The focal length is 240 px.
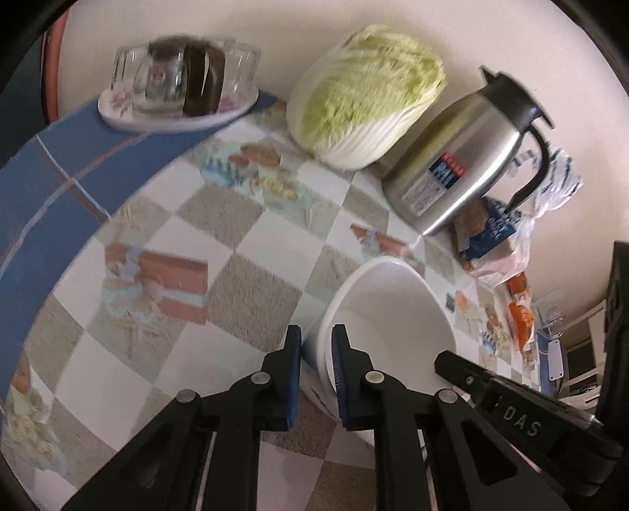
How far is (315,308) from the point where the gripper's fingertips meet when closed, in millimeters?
69

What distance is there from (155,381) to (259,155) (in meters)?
0.255

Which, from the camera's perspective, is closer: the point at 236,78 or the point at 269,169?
the point at 269,169

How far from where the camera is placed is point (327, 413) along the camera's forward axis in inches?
5.96

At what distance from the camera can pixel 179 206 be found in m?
0.187

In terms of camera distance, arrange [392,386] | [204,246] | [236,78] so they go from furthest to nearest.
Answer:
[236,78] > [204,246] > [392,386]

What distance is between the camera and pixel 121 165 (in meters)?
0.176

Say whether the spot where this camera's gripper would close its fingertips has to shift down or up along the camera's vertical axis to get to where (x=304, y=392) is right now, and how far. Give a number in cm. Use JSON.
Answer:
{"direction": "down", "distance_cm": 5.2}

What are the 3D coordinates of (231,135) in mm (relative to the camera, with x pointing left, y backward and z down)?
(104, -259, -172)

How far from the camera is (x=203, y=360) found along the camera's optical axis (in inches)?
5.66

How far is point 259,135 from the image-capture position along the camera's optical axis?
11.03 inches

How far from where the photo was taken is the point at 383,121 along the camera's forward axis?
22.0 cm

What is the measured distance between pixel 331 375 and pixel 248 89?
1.390 feet

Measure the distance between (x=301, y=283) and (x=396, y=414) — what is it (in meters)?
0.153

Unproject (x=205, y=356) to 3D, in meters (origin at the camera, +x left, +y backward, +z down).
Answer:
(0.073, -0.146, 0.059)

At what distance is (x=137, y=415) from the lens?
104 millimetres

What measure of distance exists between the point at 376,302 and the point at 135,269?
186mm

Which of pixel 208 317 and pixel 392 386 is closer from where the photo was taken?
pixel 392 386

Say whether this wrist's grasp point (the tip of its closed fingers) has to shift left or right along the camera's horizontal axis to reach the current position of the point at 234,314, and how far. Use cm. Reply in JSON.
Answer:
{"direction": "left", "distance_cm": 5.8}

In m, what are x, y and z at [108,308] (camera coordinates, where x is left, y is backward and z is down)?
(0.147, -0.125, 0.028)

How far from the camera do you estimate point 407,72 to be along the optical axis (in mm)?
167

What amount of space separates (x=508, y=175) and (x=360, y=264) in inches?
11.17

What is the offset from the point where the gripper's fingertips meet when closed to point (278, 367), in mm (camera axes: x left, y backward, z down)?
(13, 42, 3)

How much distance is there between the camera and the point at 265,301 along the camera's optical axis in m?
0.184

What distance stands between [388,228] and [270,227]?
0.521 ft

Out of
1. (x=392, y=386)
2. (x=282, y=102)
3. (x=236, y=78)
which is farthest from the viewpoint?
(x=282, y=102)

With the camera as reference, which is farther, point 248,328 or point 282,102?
point 282,102
